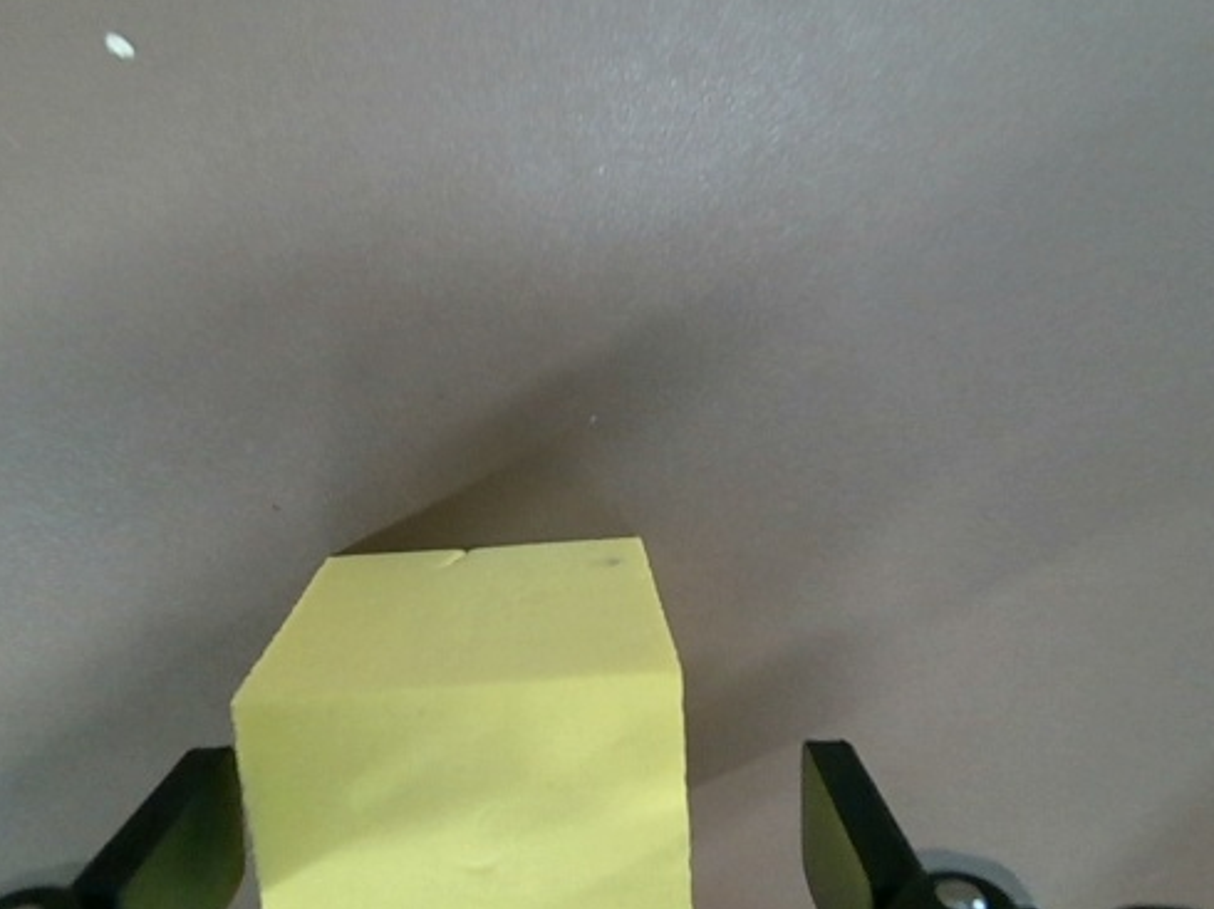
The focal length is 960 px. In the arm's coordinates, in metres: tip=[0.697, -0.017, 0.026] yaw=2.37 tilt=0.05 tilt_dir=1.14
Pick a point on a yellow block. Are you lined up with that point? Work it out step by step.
Yellow block: pixel (462, 719)
Spot straight below the gripper: (522, 761)
Gap right in the image ~ -0.007 m
Gap up in the image ~ 0.026 m
Image right, in the arm's axes = (cos(yaw), sin(yaw)) = (cos(2.37), sin(2.37)) = (-0.717, 0.697)
Image up, in the arm's axes = (-sin(yaw), cos(yaw)) = (-0.697, -0.717)
Move = gap right * image right + gap up * image up = -0.007 * (-0.717, 0.697) + 0.026 * (-0.697, -0.717) = (-0.013, -0.024) m
Target = tip + move = (0.697, -0.017) + (-0.013, -0.024) = (0.684, -0.041) m
Length of the move = sqrt((-0.013)**2 + (-0.024)**2) = 0.027 m
Lined up (within 0.02 m)? 0.027 >= 0.02, so no
